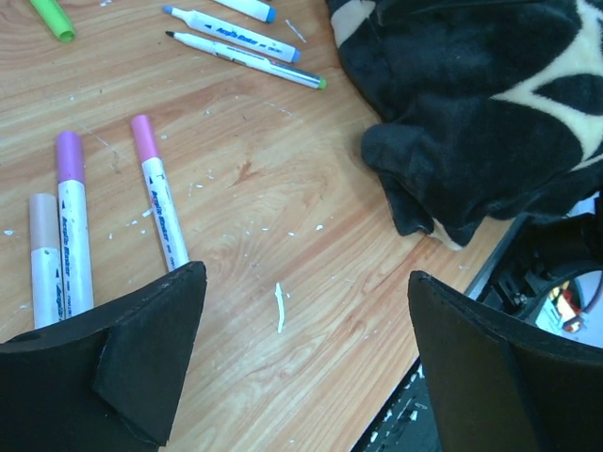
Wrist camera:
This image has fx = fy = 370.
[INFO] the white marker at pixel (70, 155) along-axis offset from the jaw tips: 7.9 cm
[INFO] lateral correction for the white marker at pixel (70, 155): Left
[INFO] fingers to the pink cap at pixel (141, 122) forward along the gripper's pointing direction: 11.6 cm
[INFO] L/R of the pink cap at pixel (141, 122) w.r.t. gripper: Left
